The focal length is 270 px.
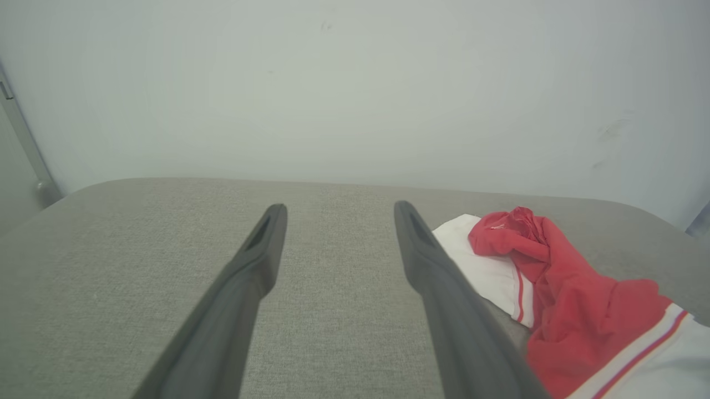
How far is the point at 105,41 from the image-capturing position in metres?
0.502

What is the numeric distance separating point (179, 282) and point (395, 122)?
510 mm

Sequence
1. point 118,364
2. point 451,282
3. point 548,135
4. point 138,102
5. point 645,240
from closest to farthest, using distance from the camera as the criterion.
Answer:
1. point 451,282
2. point 118,364
3. point 645,240
4. point 138,102
5. point 548,135

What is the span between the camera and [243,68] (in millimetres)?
544

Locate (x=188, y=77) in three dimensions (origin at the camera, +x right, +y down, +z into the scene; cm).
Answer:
(-33.7, -23.2, 54.5)

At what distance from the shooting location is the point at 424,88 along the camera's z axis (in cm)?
58.8

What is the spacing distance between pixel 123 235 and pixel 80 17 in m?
0.483

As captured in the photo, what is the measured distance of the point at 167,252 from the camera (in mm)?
295

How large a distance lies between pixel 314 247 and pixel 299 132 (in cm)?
36.3

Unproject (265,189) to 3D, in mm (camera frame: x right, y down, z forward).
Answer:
(-144, -1, 447)

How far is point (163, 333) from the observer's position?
218 millimetres

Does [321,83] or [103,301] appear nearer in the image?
[103,301]

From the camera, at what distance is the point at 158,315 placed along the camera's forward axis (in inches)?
9.10

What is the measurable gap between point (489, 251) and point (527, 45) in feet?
1.621

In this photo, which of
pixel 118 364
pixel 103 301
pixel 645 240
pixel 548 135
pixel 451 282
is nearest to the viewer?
pixel 451 282

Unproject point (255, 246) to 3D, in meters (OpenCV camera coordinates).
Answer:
(-0.030, 0.017, 0.082)

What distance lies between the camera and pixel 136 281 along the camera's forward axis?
0.846 feet

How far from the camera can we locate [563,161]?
0.700 metres

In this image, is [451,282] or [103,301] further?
[103,301]

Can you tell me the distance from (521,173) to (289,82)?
24.57 inches

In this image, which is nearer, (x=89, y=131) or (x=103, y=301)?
(x=103, y=301)

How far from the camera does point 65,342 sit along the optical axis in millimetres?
202

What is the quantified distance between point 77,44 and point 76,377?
0.631 metres
